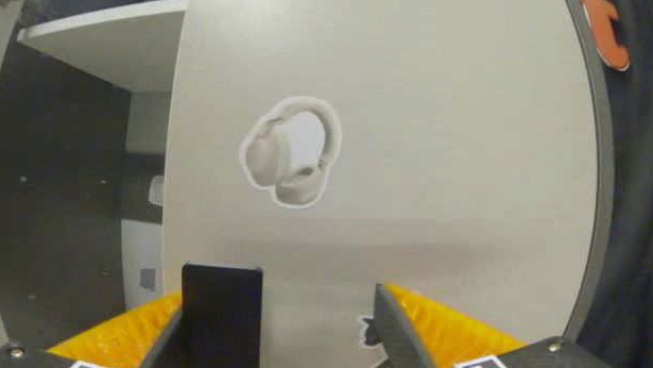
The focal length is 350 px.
(1) The spot at pixel column 411, row 241 is how far from the camera?
Solution: 6.0 in
(2) The spot at pixel column 445, row 87 is how far from the camera?
Solution: 6.1 in
(3) The spot at pixel column 289, row 218 is how far from the camera?
Solution: 5.8 in
(4) The spot at pixel column 39, row 173 is how far from the camera?
Solution: 10.7 in
(5) The spot at pixel column 513, row 321 is how far from the camera?
Solution: 6.2 in
